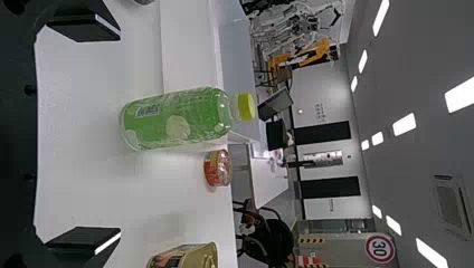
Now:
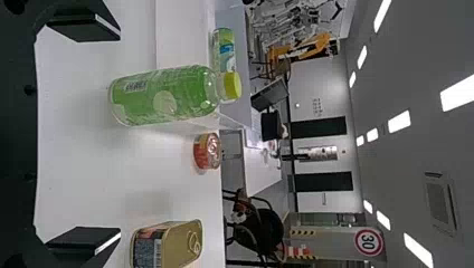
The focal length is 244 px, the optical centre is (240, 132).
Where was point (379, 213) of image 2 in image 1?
[388, 218]
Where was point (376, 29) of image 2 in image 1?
[375, 33]
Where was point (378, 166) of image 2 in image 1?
[385, 170]
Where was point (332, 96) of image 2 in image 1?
[335, 101]
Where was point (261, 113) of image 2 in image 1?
[265, 122]
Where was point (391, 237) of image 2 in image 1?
[403, 242]
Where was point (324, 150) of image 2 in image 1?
[329, 155]
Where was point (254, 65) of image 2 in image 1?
[255, 74]
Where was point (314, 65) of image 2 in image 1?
[315, 71]
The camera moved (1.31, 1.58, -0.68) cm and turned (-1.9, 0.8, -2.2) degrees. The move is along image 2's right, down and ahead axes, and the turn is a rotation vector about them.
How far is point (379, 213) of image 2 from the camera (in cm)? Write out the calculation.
Match in image 1: (388, 218)
Lens distortion: small
Corrected for the turn = (388, 218) rotated by (1.9, -0.8, 2.2) degrees = (379, 214)
Parallax in y = 214 − 213 = 1 px, too small to triangulate
Depth ≈ 686.0 cm
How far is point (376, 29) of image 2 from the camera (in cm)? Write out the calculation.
Match in image 1: (375, 33)
Lens distortion: small
Corrected for the turn = (375, 33) rotated by (1.9, -0.8, 2.2) degrees = (376, 30)
Parallax in y = 30 − 29 = 1 px, too small to triangulate
Depth ≈ 571.7 cm
